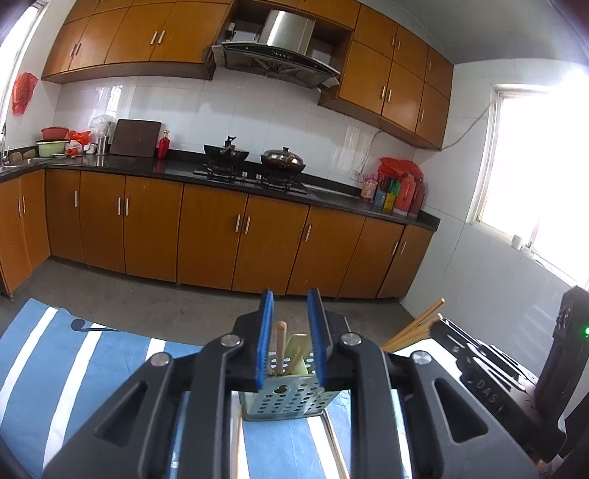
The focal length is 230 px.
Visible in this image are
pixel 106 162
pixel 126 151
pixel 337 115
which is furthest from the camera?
pixel 337 115

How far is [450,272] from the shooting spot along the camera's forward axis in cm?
153.8

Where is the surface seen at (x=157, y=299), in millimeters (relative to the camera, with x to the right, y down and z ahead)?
(-871, 380, 1263)

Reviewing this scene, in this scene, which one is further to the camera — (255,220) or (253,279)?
(253,279)

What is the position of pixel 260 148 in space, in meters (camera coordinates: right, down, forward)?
(-0.265, -0.722, 1.733)

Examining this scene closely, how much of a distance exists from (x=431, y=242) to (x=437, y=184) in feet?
1.733

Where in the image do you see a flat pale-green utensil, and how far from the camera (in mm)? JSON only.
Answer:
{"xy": [300, 348], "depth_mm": 285}

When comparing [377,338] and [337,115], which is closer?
[377,338]

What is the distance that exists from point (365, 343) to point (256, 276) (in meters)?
1.479

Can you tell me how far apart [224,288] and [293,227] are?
0.673 m

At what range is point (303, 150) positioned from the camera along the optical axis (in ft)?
5.978

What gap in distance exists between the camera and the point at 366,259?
1.673m

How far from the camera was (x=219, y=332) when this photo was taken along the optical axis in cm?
120.4

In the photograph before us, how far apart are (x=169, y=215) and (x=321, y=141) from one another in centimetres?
132.5

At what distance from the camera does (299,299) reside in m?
1.713

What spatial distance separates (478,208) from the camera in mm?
1420

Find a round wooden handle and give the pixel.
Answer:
[280, 346]

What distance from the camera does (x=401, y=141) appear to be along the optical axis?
78.37 inches

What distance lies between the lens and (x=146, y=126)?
1.383 metres
